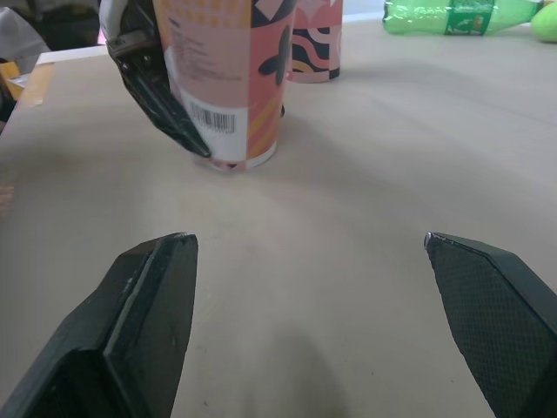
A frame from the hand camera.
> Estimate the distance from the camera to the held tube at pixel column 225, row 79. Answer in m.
0.171
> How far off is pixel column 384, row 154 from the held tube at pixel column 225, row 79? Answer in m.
0.114
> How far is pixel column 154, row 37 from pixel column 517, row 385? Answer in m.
0.221
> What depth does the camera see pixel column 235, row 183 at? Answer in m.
0.210
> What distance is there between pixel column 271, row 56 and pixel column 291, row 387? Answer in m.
0.148
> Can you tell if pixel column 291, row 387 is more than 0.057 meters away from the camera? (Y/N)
Y
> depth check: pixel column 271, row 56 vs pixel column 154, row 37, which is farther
pixel column 154, row 37
